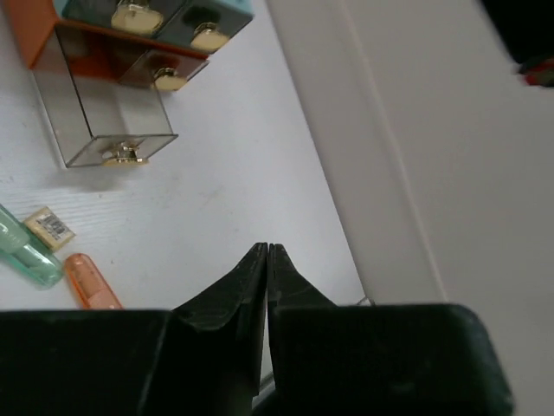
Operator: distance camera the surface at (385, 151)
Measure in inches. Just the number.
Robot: 23.7
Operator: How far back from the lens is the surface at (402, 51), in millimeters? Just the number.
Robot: 566
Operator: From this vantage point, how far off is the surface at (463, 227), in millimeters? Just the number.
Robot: 547
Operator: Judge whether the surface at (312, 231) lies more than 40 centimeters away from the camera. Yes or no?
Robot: yes
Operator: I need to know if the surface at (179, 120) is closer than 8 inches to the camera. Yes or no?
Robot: no
